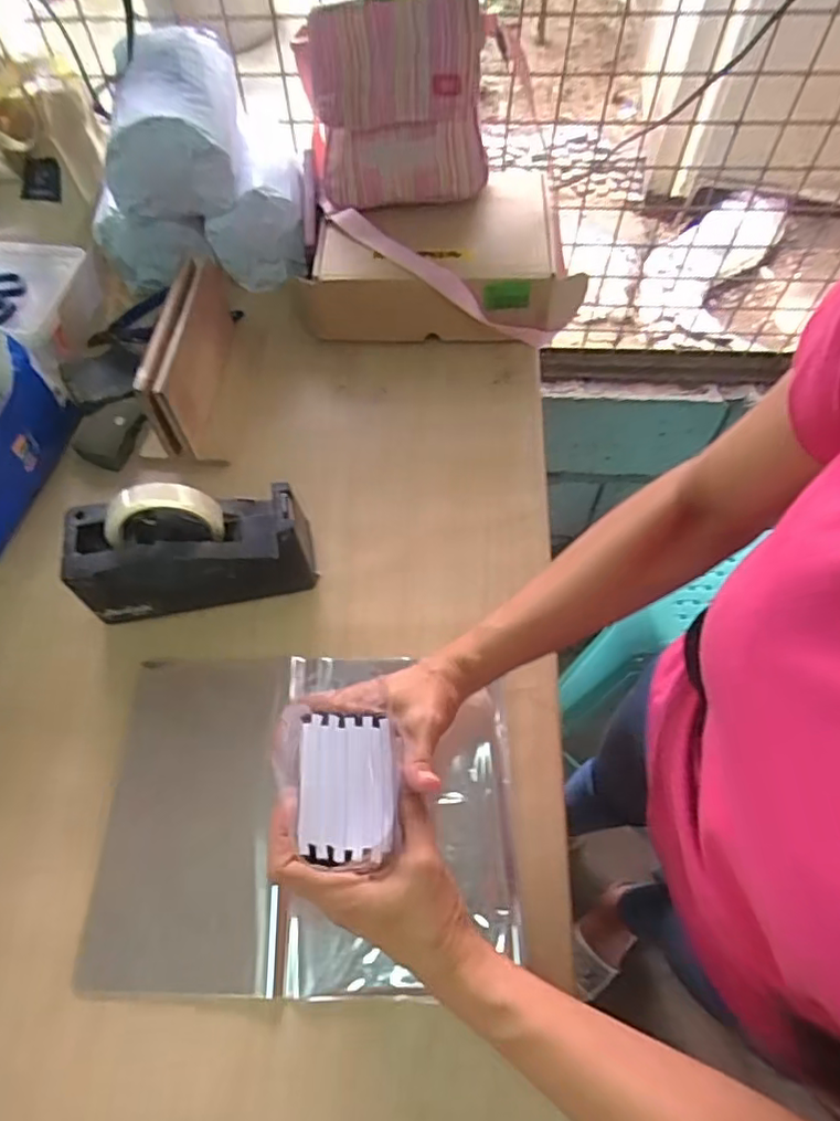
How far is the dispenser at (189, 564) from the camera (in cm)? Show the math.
Edges: (61, 571), (311, 534)
Actual size ≈ 22.3 cm
Size in pixels = √((311 − 61)² + (571 − 534)²) = 253 px
Focal length ≈ 660 px
Depth = focal length × actual size / size in pixels = 660 × 22.3 / 253 = 58.2 cm
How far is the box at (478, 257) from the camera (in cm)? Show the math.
Edges: (303, 284), (588, 286)
Actual size ≈ 33.8 cm
Size in pixels = √((588 − 303)² + (286 − 284)²) = 285 px
Depth = focal length × actual size / size in pixels = 660 × 33.8 / 285 = 78.3 cm
